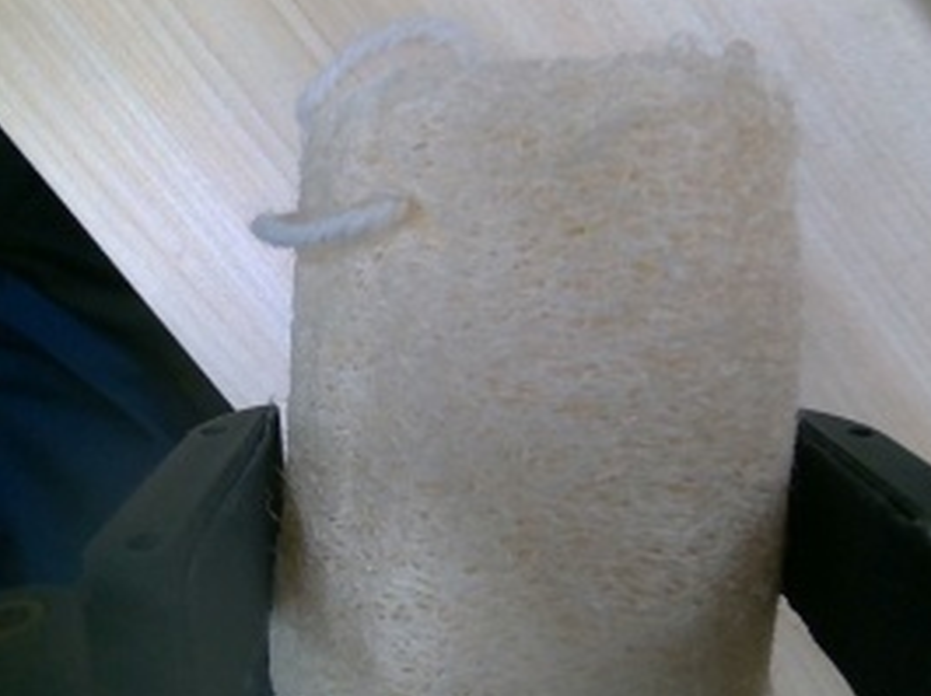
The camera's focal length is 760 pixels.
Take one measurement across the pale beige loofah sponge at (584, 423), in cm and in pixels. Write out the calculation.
True size ≈ 5.3 cm
Edges: (285, 423), (792, 423)
Apparent size = 792 - 285 = 507 px
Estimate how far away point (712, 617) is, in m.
0.077
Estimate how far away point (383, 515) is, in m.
0.075
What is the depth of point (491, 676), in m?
0.075
